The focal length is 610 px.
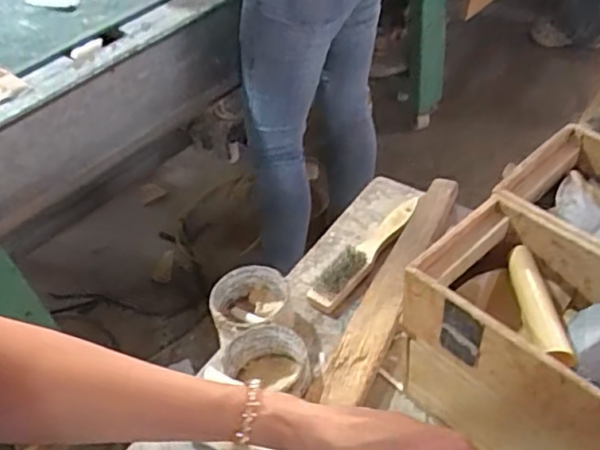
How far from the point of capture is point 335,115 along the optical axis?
1392 mm

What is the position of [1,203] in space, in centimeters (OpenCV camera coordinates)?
(-49.3, -2.9, 106.8)

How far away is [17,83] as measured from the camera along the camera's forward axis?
983mm

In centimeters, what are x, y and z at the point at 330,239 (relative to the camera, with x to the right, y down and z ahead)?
(3.9, 2.0, 73.5)

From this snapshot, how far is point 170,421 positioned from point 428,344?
0.711 ft

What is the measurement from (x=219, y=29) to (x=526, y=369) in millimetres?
932

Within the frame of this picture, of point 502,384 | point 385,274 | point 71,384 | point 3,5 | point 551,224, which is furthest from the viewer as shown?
point 3,5

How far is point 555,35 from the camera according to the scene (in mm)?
2236

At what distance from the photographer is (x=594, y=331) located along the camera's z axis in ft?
1.40

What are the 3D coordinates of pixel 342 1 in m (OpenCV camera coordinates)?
(0.073, -0.354, 1.048)

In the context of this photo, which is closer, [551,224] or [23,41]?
[551,224]

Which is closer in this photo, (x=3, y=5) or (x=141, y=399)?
(x=141, y=399)

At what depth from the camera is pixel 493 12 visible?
2.41 m

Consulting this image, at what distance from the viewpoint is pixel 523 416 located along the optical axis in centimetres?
43.7

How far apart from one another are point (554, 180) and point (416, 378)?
0.21 meters

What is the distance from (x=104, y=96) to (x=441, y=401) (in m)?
0.79

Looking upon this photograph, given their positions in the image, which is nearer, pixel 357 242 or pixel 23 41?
pixel 357 242

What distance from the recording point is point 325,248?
28.63 inches

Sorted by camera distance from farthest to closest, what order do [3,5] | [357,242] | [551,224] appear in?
[3,5] > [357,242] > [551,224]

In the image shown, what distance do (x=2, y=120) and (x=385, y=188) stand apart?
0.58m

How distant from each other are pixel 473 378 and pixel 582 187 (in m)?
0.21

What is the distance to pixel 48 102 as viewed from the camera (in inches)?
38.96

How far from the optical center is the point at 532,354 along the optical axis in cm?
39.4
